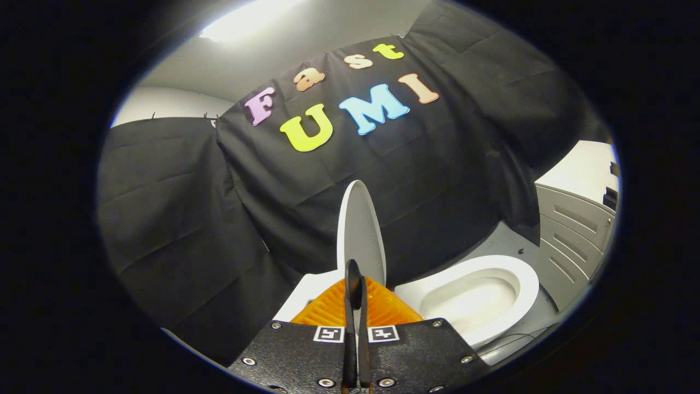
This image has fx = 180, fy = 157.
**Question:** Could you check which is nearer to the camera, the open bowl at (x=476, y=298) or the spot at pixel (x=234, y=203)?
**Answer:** open bowl at (x=476, y=298)

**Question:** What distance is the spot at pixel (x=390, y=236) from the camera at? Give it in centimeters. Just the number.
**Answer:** 105.4

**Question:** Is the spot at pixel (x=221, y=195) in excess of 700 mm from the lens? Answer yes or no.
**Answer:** yes

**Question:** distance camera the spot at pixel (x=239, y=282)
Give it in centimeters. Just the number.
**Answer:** 74.6

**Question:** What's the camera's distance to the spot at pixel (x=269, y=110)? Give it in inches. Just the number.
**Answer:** 36.7

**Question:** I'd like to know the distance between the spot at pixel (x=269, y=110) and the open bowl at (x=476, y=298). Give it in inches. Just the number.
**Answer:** 57.4

